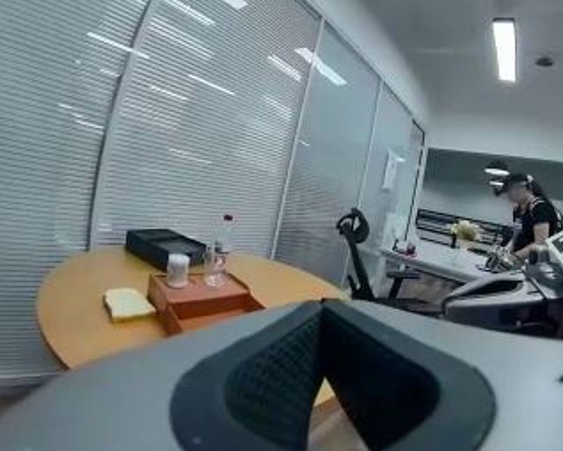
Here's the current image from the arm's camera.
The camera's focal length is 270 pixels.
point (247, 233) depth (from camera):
167.2 cm
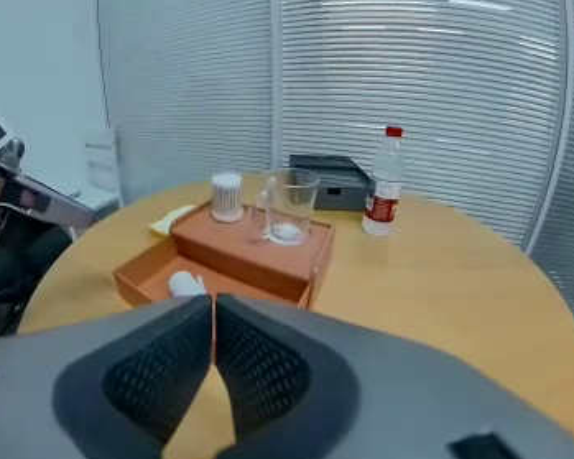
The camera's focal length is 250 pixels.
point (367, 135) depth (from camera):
87.2 cm
